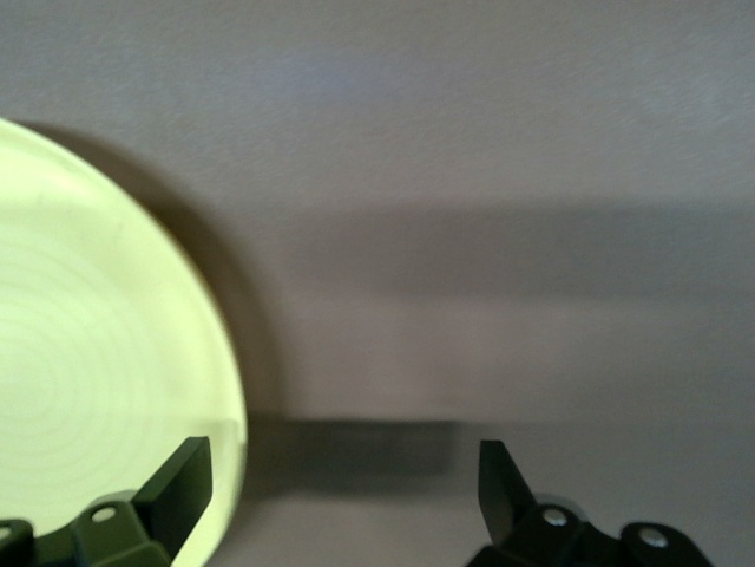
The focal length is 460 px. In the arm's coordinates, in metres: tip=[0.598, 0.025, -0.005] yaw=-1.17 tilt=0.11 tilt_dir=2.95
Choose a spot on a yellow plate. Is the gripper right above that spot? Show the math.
Yellow plate: at (119, 365)
Spot straight below the gripper: (350, 450)
Offset right in the image: about -0.079 m
Offset up in the image: about 0.034 m
Image right, in the arm's axes = (cos(yaw), sin(yaw)) = (cos(-1.17), sin(-1.17)) = (0.390, -0.921)
Image up, in the arm's axes = (-sin(yaw), cos(yaw)) = (0.921, 0.390)
Move = offset right * image right + offset up * image up = -0.079 * (0.390, -0.921) + 0.034 * (0.921, 0.390) = (0.001, 0.086) m
Goal = tip + move = (0.598, 0.025) + (0.001, 0.086) = (0.599, 0.111) m
Distance to move = sqrt(0.001^2 + 0.086^2) = 0.086 m
Lined up (within 0.02 m)? 0.086 >= 0.02, so no
